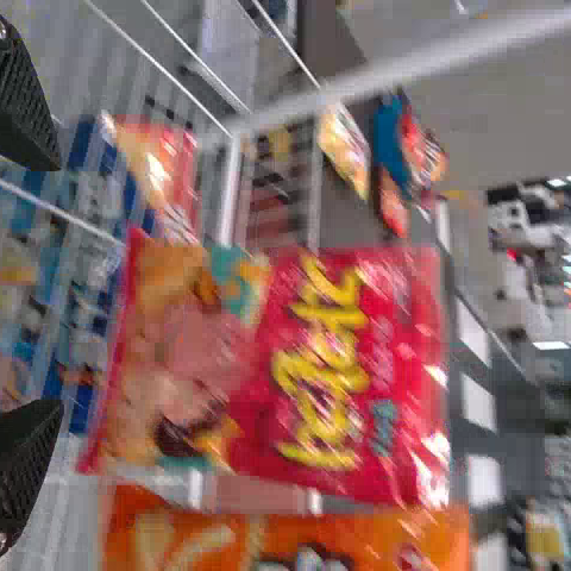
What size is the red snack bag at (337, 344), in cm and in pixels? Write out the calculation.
Actual size: about 14.7 cm
Opposite edges: (337, 250), (337, 494)
Size in pixels = 494 - 250 = 244 px
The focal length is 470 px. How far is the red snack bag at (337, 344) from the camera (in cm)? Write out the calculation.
Distance = focal length * actual size / size in pixels = 470 * 14.7 / 244 = 28.3 cm
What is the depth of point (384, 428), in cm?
26.7
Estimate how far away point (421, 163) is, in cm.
136.6
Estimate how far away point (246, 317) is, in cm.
28.7
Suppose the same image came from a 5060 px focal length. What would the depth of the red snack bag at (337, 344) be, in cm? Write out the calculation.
Distance = focal length * actual size / size in pixels = 5060 * 14.7 / 244 = 304.8 cm
